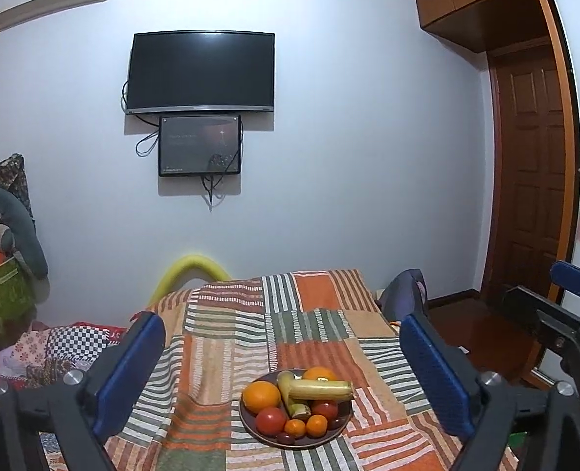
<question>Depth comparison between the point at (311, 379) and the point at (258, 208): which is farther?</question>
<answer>the point at (258, 208)</answer>
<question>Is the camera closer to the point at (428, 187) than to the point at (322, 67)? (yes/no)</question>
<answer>no</answer>
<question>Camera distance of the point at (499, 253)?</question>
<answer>Estimated at 6.3 feet.</answer>
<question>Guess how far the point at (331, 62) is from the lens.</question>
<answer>4.8 feet or so.</answer>
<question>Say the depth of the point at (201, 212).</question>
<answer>About 4.8 feet from the camera.</answer>
